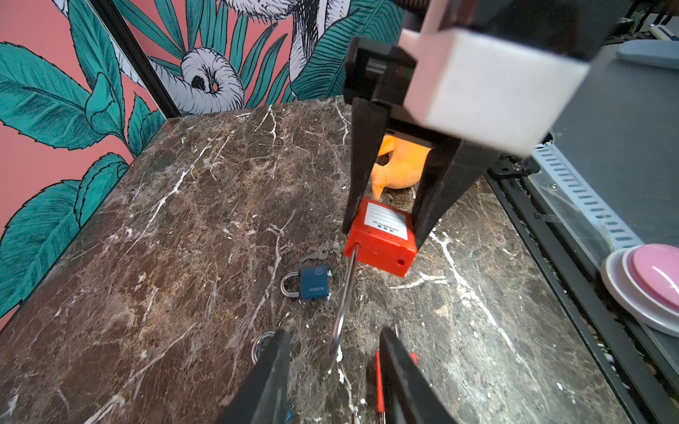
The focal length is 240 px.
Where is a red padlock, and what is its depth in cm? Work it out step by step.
Location: (383, 233)
Edges: (352, 225), (417, 249)
Size in the image = √((417 - 352)² + (249 - 225)²) = 69 px
Actual size ≈ 3.9 cm
Depth = focal length × actual size / size in the image = 240 × 3.9 / 69 = 13.6 cm
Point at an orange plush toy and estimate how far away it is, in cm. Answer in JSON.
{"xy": [399, 174], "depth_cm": 35.8}
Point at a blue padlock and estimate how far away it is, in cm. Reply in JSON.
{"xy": [312, 276], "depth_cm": 30.3}
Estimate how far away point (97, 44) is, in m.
0.529
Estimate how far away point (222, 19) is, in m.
0.567
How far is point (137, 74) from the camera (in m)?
0.624
